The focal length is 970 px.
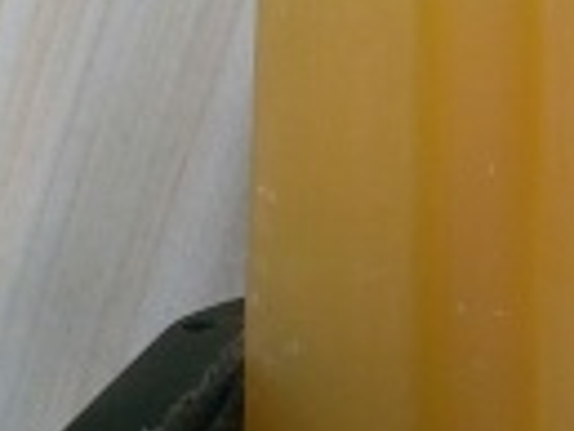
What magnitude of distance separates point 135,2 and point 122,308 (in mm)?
41

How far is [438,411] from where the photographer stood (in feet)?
0.244

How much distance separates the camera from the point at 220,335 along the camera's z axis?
89mm

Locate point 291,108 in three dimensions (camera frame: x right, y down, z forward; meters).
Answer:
(0.001, -0.008, 0.081)

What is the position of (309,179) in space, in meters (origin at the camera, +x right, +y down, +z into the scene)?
(0.002, -0.003, 0.080)

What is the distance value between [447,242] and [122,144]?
7.0 cm

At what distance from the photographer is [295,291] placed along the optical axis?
7.9cm

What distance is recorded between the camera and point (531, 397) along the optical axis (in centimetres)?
7.1

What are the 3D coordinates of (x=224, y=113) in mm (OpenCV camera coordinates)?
(-7, -13, 133)

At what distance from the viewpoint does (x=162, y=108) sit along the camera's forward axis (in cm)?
13.6

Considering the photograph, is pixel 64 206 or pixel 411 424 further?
pixel 64 206

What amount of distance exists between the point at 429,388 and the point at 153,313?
2.48 inches

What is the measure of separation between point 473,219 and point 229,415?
0.082 feet

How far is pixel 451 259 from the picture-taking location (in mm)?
75

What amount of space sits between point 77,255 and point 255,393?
61mm

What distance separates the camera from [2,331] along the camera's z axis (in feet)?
0.454

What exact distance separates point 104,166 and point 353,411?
0.070m

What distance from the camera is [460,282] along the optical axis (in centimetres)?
7.5

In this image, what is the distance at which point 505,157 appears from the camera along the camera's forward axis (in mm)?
75
